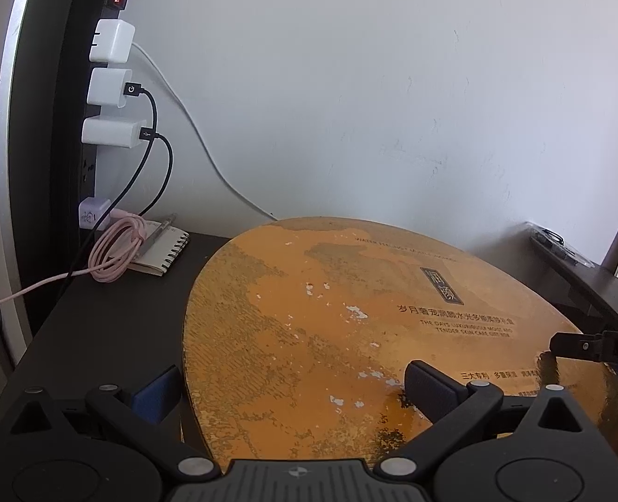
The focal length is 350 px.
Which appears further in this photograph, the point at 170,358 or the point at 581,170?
the point at 581,170

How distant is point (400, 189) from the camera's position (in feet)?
1.693

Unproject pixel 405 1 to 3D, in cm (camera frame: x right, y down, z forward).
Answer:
(13.6, -35.5, 37.9)

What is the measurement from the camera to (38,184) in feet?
0.969

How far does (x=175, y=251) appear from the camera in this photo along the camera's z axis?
41.7 centimetres

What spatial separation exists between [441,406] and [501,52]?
55.6 cm

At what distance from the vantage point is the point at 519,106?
0.467m

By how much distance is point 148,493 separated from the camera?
0.145 ft

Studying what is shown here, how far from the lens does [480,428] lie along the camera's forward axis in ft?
0.238

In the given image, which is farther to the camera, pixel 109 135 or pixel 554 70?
pixel 554 70

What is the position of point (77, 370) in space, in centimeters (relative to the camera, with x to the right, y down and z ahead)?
(-19.5, 9.6, 23.0)

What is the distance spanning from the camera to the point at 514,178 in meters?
0.528

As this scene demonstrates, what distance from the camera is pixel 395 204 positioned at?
0.526 metres

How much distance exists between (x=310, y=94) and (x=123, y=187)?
295 mm

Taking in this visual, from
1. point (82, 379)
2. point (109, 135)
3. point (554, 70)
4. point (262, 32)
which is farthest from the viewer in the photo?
point (554, 70)

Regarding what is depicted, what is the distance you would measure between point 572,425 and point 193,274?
40.3 cm

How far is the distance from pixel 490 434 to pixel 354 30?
474mm

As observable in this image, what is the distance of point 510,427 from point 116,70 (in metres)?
0.412

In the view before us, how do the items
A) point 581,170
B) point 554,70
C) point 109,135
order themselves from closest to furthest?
point 109,135 < point 554,70 < point 581,170

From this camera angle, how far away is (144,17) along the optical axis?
1.132 ft

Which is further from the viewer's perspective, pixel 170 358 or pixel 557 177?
pixel 557 177

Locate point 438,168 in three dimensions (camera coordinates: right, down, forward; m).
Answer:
(0.203, -0.133, 0.506)

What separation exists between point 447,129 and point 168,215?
17.39 inches
